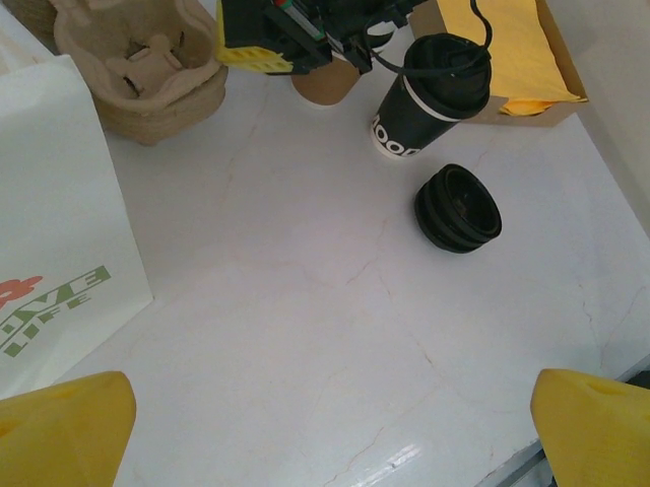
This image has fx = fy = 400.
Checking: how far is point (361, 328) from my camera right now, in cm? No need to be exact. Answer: I'd estimate 37 centimetres.
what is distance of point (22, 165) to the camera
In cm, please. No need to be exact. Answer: Looks like 10 centimetres.
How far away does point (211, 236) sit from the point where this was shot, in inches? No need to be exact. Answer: Maybe 14 inches.
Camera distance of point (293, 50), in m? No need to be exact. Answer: Roughly 0.25 metres.
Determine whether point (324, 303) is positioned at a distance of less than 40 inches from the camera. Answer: Yes.
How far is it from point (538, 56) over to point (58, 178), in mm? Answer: Roughly 632 millimetres in a straight line.
